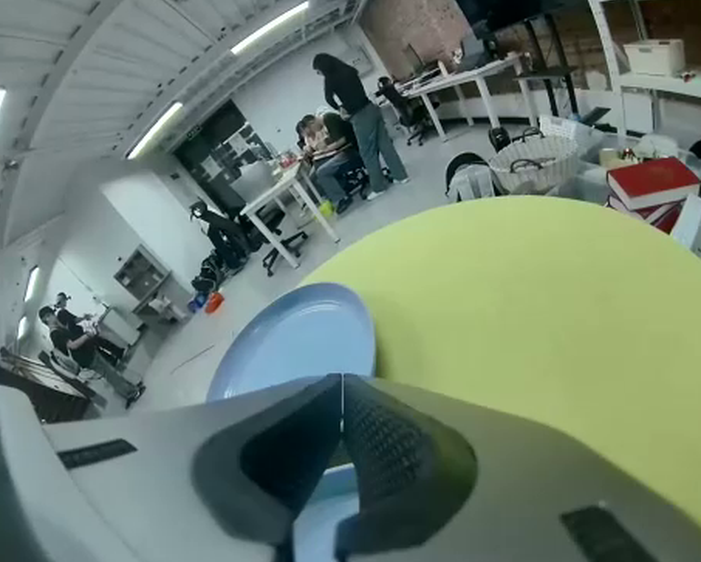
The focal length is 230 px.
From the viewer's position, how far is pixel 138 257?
8.921 feet

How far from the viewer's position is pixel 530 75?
106.0 centimetres

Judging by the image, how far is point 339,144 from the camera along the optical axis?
239.7 cm

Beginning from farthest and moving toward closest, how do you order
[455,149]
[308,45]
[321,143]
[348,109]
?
[308,45] → [321,143] → [455,149] → [348,109]

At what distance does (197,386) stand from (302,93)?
5.10 meters

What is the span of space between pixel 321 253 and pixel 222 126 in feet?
13.40

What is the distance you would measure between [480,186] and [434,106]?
297.2 cm

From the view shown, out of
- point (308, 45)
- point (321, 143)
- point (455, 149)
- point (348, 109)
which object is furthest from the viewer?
point (308, 45)

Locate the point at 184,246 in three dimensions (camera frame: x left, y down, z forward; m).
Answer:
(2.842, -0.545, 3.476)

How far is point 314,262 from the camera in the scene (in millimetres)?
2154

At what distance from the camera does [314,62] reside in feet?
5.20

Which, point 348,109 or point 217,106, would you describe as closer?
point 348,109

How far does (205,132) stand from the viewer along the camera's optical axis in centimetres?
382.8

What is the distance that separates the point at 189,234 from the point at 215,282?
1.23 metres

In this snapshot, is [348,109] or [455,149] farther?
[455,149]

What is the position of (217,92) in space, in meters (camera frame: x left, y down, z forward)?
(2.478, -3.460, 3.169)

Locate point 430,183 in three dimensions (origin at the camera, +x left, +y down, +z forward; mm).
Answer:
(-753, -898, 1995)

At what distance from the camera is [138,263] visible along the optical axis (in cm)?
275.8

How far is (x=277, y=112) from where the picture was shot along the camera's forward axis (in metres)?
3.91

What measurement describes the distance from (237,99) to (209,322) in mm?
4289

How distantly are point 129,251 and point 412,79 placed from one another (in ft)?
15.84

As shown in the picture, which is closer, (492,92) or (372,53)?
(492,92)

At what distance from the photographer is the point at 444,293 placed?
0.24m
